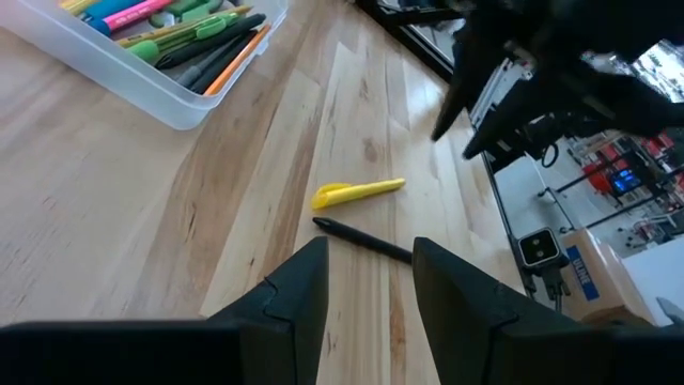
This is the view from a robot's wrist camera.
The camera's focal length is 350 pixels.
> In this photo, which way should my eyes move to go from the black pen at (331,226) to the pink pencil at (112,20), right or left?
left
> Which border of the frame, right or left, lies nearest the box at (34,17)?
left
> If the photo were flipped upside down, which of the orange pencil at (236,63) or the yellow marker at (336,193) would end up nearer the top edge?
the yellow marker
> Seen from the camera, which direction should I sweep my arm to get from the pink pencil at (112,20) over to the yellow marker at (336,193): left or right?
right
